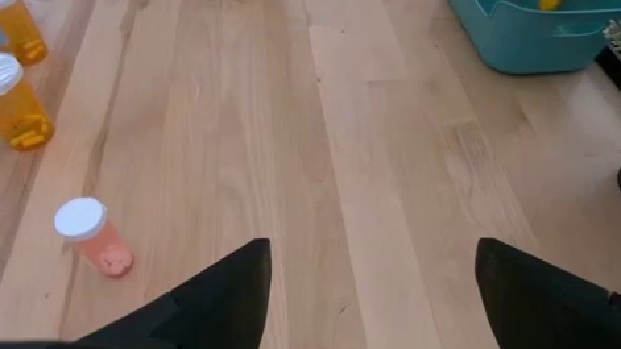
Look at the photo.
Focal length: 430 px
If I draw an arrow from the pink bottle @ (x=85, y=227) to the gripper, does it point left or right? -> right
Is nudging the pink bottle @ (x=85, y=227) to the left in the camera frame the way to close the gap between it and the gripper? -> no
